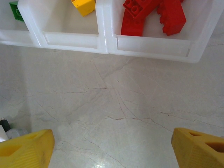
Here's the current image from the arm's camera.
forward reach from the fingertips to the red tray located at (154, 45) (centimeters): 11.1
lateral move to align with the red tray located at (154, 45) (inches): right 2.1
